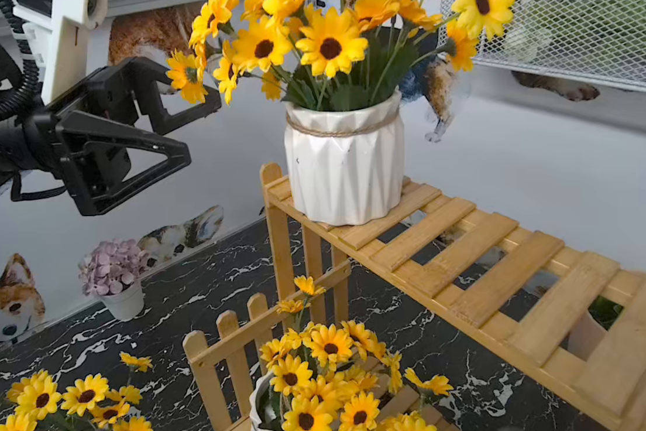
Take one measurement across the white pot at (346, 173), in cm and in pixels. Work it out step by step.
Physical span ≈ 8.6 cm
Edge pixels: (288, 167), (404, 153)
Span in the image = sqrt((404 - 288)^2 + (167 - 153)^2) = 117 px
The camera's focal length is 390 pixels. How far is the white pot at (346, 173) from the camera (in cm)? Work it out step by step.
Distance from the camera = focal length * physical span / span in the image = 390 * 8.6 / 117 = 28.7 cm
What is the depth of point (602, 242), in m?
0.523
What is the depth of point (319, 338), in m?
0.333
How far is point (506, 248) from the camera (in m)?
0.267
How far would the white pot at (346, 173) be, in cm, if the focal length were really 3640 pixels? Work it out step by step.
Distance from the camera = focal length * physical span / span in the image = 3640 * 8.6 / 117 = 267.6 cm
